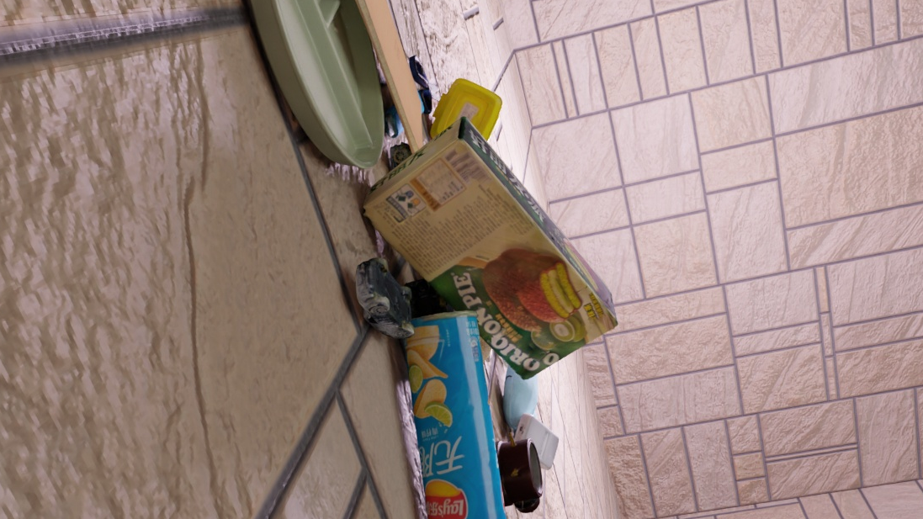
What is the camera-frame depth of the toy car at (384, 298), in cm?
61.7
